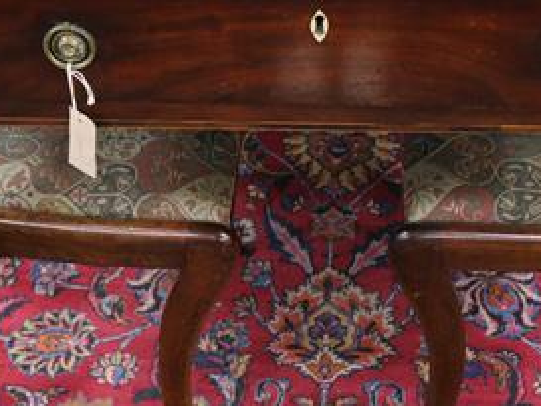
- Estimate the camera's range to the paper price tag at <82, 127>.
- 139.3 cm
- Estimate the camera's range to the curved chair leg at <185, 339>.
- 163.0 cm
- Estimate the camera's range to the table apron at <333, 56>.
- 136.9 cm
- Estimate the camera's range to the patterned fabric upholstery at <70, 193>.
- 159.4 cm
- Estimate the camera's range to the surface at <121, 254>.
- 157.7 cm
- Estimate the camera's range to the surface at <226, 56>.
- 137.0 cm
